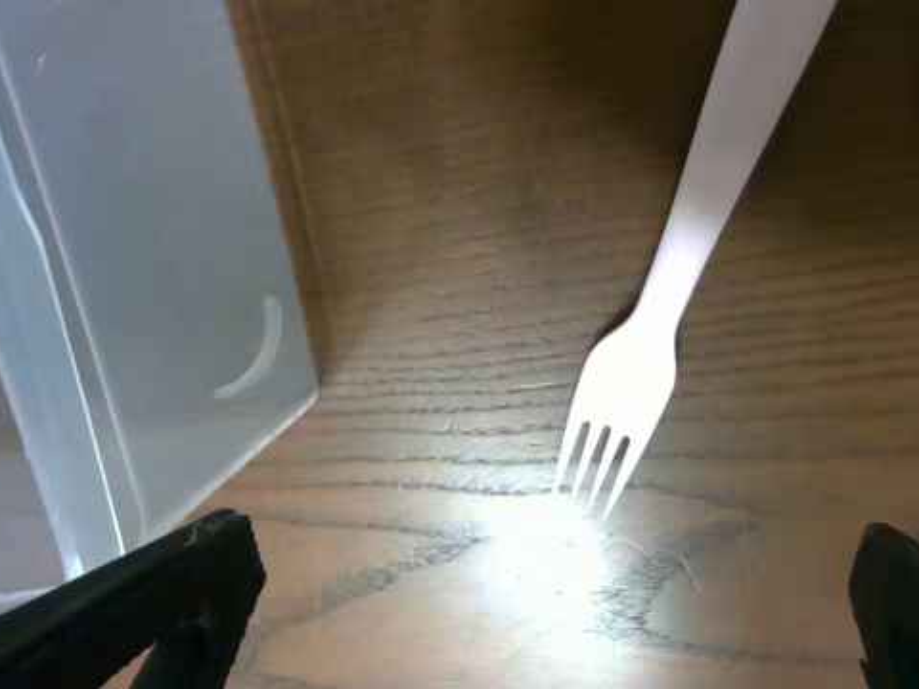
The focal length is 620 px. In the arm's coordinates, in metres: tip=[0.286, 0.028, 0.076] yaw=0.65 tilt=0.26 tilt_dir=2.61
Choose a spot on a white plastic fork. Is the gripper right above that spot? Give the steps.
White plastic fork: at (625, 383)
Going straight down, the gripper lands at: (577, 405)
Error right in the image ≈ 0.014 m
Error up in the image ≈ 0.007 m
Image right, in the arm's axes = (cos(yaw), sin(yaw)) = (cos(0.65), sin(0.65)) = (0.796, 0.605)
Image up, in the arm's axes = (-sin(yaw), cos(yaw)) = (-0.605, 0.796)
Move = error right × image right + error up × image up = 0.014 × (0.796, 0.605) + 0.007 × (-0.605, 0.796) = (0.007, 0.014) m
New position = tip + move = (0.286, 0.028) + (0.007, 0.014) = (0.293, 0.042) m
Distance to move = √(0.007² + 0.014²) = 0.016 m
Lined up (within 0.02 m)? 0.016 < 0.02, so yes
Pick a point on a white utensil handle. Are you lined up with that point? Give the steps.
White utensil handle: at (774, 29)
Going straight down, the gripper lands at: (577, 405)
Error right in the image ≈ 0.047 m
Error up in the image ≈ 0.097 m
Image right, in the arm's axes = (cos(yaw), sin(yaw)) = (cos(0.65), sin(0.65)) = (0.796, 0.605)
Image up, in the arm's axes = (-sin(yaw), cos(yaw)) = (-0.605, 0.796)
Move = error right × image right + error up × image up = 0.047 × (0.796, 0.605) + 0.097 × (-0.605, 0.796) = (-0.021, 0.106) m
New position = tip + move = (0.286, 0.028) + (-0.021, 0.106) = (0.265, 0.134) m
Distance to move = √((-0.021)² + 0.106²) = 0.108 m
Lined up (within 0.02 m)? 0.108 ≥ 0.02, so no
